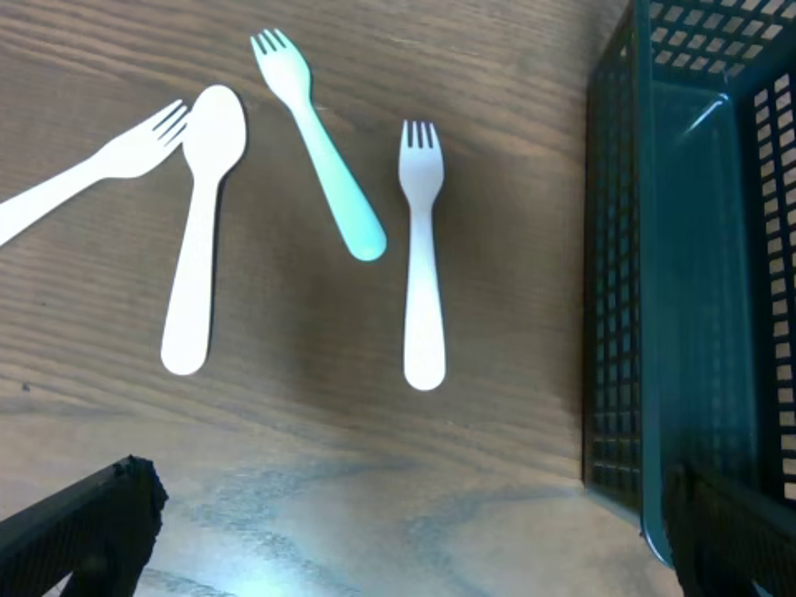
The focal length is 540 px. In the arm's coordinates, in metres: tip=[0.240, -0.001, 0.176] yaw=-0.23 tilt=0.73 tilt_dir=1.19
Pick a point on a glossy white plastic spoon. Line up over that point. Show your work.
Glossy white plastic spoon: pixel (214, 138)
Spot straight below the gripper: (354, 459)
Gap right in the image ≈ -0.085 m
Gap up in the image ≈ 0.173 m
Image right, in the arm's axes = (cos(yaw), sin(yaw)) = (cos(-0.23), sin(-0.23)) = (0.974, -0.228)
Image up, in the arm's axes = (-sin(yaw), cos(yaw)) = (0.228, 0.974)
Move = gap right · image right + gap up · image up = -0.085 · (0.974, -0.228) + 0.173 · (0.228, 0.974) = (-0.043, 0.188) m
Target = tip + move = (0.240, -0.001) + (-0.043, 0.188) = (0.197, 0.187) m
Distance to move = √((-0.043)² + 0.188²) = 0.193 m
Lined up to begin with (within 0.02 m)? 0.193 ≥ 0.02, so no
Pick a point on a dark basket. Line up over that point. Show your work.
Dark basket: pixel (753, 367)
Spot straight below the gripper: (354, 459)
Gap right in the image ≈ 0.229 m
Gap up in the image ≈ 0.052 m
Image right, in the arm's axes = (cos(yaw), sin(yaw)) = (cos(-0.23), sin(-0.23)) = (0.974, -0.228)
Image up, in the arm's axes = (-sin(yaw), cos(yaw)) = (0.228, 0.974)
Move = gap right · image right + gap up · image up = 0.229 · (0.974, -0.228) + 0.052 · (0.228, 0.974) = (0.235, -0.002) m
Target = tip + move = (0.240, -0.001) + (0.235, -0.002) = (0.475, -0.003) m
Distance to move = √(0.235² + (-0.002)²) = 0.235 m
Lined up to begin with (within 0.02 m)? 0.235 ≥ 0.02, so no
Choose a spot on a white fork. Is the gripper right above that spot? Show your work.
White fork: pixel (422, 168)
Spot straight below the gripper: (354, 459)
Gap right in the image ≈ 0.034 m
Gap up in the image ≈ 0.163 m
Image right, in the arm's axes = (cos(yaw), sin(yaw)) = (cos(-0.23), sin(-0.23)) = (0.974, -0.228)
Image up, in the arm's axes = (-sin(yaw), cos(yaw)) = (0.228, 0.974)
Move = gap right · image right + gap up · image up = 0.034 · (0.974, -0.228) + 0.163 · (0.228, 0.974) = (0.070, 0.151) m
Target = tip + move = (0.240, -0.001) + (0.070, 0.151) = (0.310, 0.150) m
Distance to move = √(0.070² + 0.151²) = 0.166 m
Lined up (within 0.02 m)? 0.166 ≥ 0.02, so no
